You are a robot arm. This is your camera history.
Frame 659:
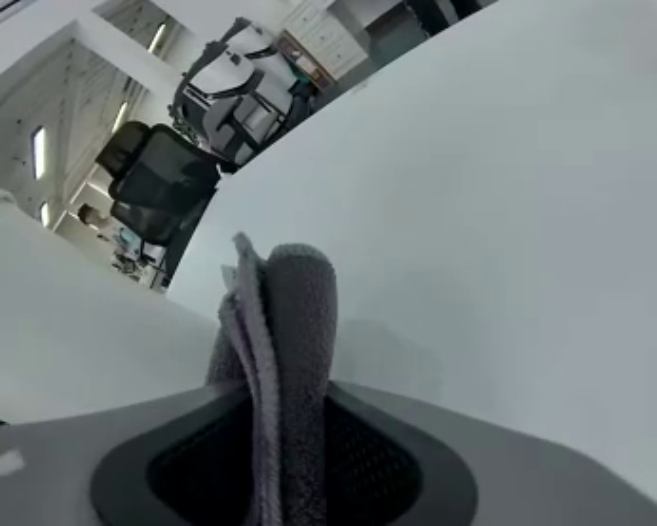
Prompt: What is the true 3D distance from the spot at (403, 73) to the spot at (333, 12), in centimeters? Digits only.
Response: 253.8

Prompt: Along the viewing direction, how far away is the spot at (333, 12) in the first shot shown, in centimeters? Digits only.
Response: 191.9

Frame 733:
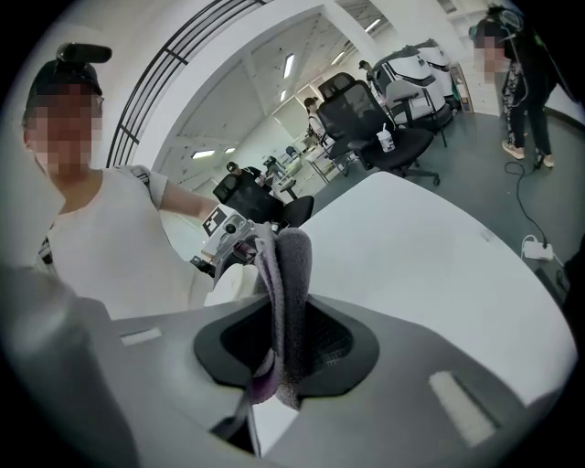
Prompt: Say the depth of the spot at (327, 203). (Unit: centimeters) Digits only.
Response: 186.8

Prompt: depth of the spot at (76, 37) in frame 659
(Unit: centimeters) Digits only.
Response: 163.7

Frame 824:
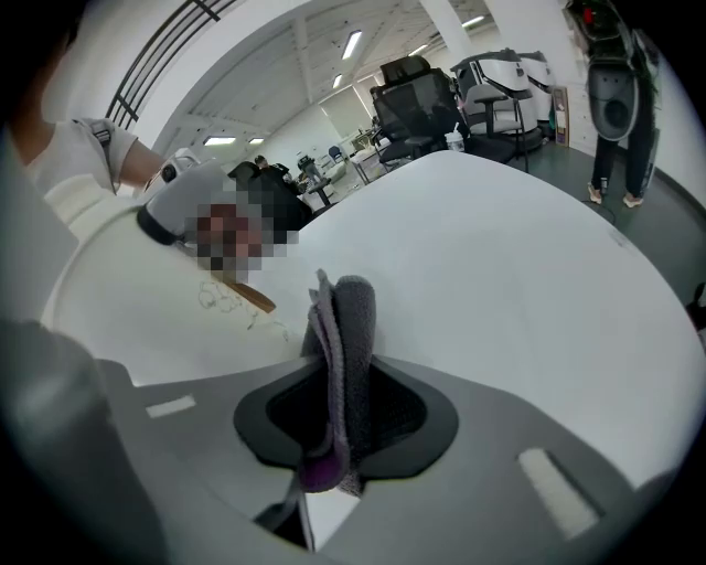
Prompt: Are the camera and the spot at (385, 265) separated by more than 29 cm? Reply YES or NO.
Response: NO

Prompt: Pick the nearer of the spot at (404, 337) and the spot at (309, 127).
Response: spot at (404, 337)

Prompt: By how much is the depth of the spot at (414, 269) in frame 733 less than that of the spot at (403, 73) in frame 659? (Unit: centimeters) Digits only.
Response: 7.4

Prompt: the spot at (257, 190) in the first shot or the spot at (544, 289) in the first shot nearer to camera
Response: spot at (544, 289) in the first shot

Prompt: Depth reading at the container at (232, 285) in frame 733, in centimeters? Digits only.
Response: 11.6

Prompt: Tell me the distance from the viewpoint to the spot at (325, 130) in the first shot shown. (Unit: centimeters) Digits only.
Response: 29.8

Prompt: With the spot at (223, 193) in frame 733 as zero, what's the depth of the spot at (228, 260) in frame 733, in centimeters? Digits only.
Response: -107.0

